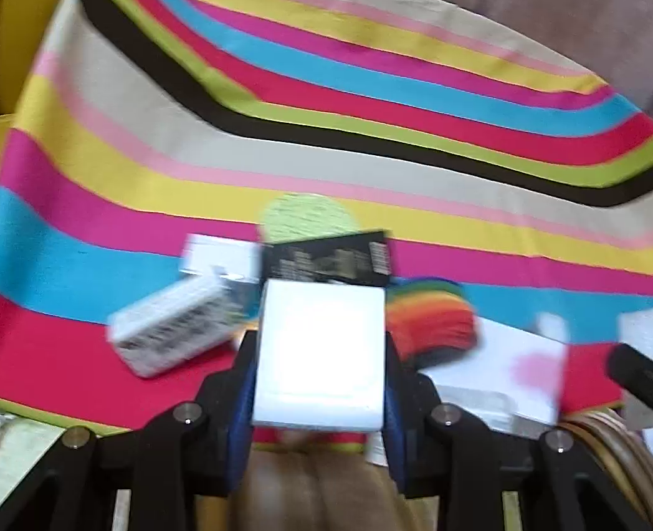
Give an estimate of the distance between the green round sponge at (308, 220) and the white-and-pink box at (501, 376).
Roughly 0.179 m.
I'd like to know the distance between the spot at (167, 42) and the rainbow sponge at (432, 317).
Estimated: 0.357 m.
The rainbow sponge at (432, 317) is how far from the camera?
It's roughly 0.206 m from the lens.
What is the distance between the small white box at (320, 351) and the spot at (206, 103), measured point to point?
Estimated: 0.350 m.
Distance of the black box at (326, 258) from the lens?
That's 0.231 m.
Depth to the green round sponge at (308, 220), please.
I'd estimate 0.293 m.
In this image, is the white barcode box at (171, 333) over 0.3 m away from the camera? True or false?
False
